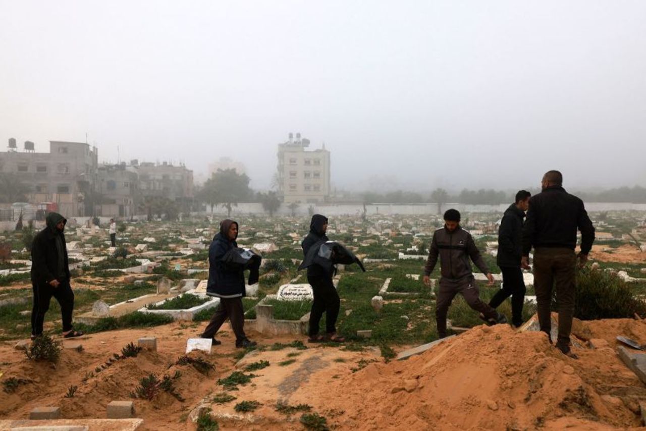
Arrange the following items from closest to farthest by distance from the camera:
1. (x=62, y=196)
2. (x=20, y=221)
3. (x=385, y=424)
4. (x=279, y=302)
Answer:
(x=385, y=424) → (x=279, y=302) → (x=20, y=221) → (x=62, y=196)

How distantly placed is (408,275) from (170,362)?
869 centimetres

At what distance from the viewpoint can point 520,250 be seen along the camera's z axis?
596cm

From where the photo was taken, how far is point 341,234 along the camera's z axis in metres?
31.5

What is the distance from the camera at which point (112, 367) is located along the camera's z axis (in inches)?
198

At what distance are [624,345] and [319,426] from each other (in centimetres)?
343

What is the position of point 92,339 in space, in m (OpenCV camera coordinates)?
(-3.44, 1.85, 7.11)

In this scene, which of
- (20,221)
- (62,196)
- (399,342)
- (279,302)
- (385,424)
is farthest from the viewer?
(62,196)

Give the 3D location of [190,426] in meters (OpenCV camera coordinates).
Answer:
(-1.11, 1.76, 3.97)

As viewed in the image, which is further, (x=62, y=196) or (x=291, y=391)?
(x=62, y=196)

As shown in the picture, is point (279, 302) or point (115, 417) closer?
point (115, 417)

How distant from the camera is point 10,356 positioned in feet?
19.4

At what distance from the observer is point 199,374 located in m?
5.23

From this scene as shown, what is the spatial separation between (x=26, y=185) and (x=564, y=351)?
5918cm

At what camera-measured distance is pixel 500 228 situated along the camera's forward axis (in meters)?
6.11

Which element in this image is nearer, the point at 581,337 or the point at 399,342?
the point at 581,337

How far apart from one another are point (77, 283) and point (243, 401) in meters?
10.8

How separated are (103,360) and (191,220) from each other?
4903cm

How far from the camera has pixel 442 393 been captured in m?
3.77

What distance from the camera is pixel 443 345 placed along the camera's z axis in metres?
4.70

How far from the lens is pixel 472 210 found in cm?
7875

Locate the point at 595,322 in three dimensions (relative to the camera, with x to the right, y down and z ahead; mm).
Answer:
(3206, 1254, 5594)

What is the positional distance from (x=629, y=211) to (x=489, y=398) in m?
83.3
